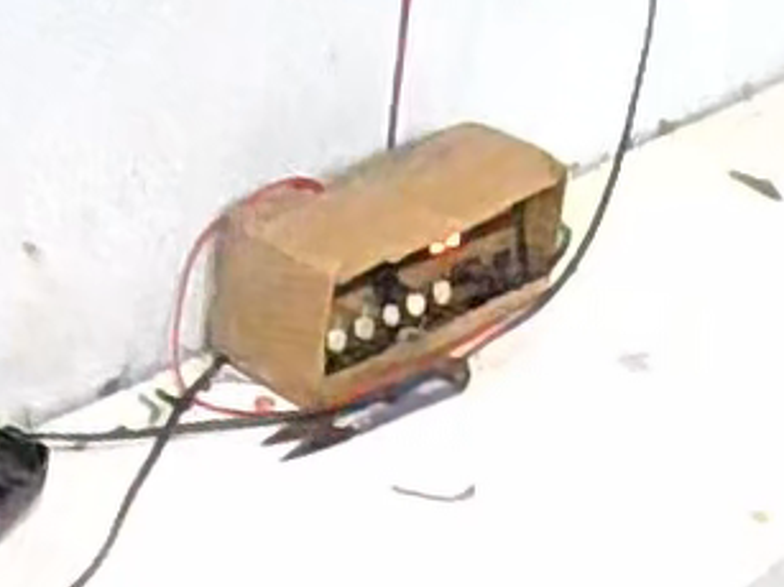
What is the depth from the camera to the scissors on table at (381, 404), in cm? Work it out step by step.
Edge pixels: (265, 445), (470, 368)
Physical size across the line of sight ≈ 10.2 cm
Size in pixels = sqrt((470 - 265)^2 + (445 - 368)^2) = 219 px
Focal length ≈ 1550 px
Depth = focal length * physical size / size in pixels = 1550 * 10.2 / 219 = 72.2 cm
